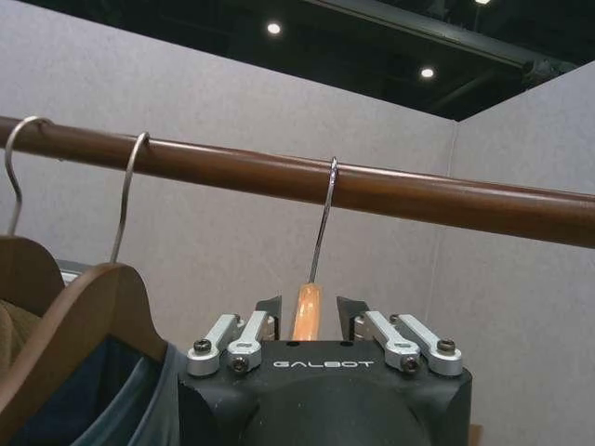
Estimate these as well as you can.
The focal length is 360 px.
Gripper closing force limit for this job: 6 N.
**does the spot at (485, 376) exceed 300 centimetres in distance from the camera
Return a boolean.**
False

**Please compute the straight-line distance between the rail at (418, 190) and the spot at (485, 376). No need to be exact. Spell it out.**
One hundred forty-nine centimetres.

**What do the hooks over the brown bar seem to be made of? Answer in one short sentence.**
They seem to be made of metal.

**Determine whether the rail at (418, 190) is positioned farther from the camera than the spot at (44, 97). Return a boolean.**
False

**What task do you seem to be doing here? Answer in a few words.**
Handling a clothes hanger

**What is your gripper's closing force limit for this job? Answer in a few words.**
6 N

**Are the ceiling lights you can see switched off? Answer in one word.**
No

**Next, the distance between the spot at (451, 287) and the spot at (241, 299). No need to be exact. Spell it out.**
One hundred four centimetres.

